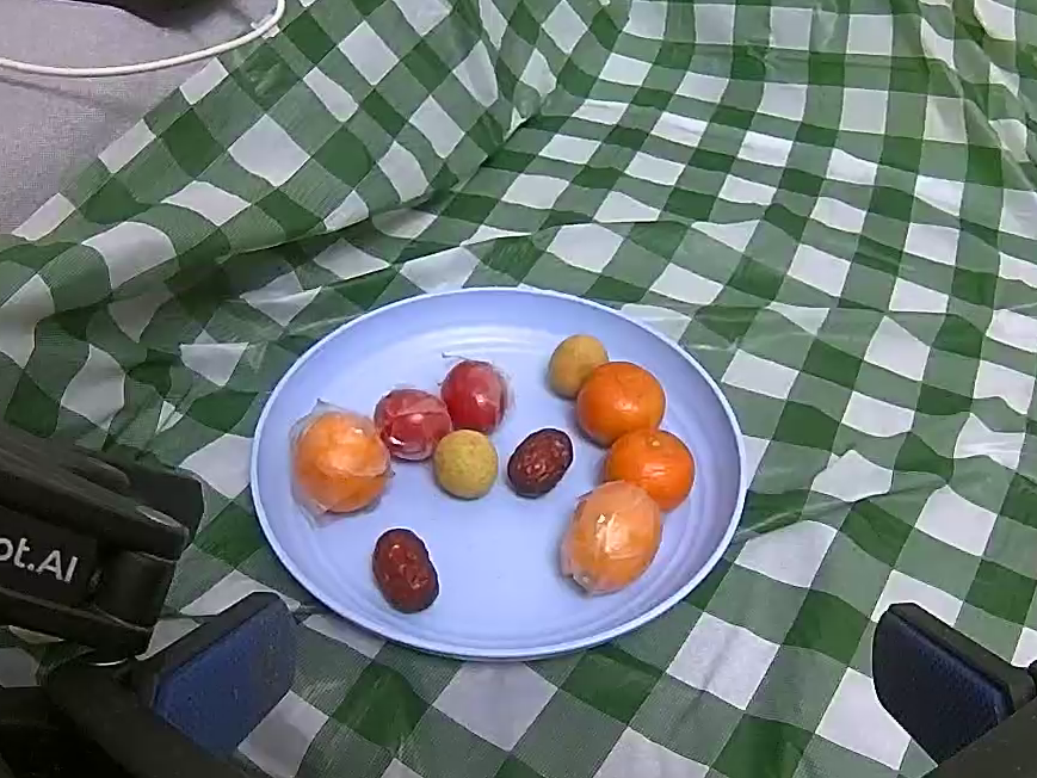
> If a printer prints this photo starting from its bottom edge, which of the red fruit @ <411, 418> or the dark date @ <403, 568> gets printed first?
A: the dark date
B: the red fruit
A
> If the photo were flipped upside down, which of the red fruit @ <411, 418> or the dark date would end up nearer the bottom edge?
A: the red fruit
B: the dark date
A
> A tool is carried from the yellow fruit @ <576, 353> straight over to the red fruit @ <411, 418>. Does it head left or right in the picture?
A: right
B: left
B
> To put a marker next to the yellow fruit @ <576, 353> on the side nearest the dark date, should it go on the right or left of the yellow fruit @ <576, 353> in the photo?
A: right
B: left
B
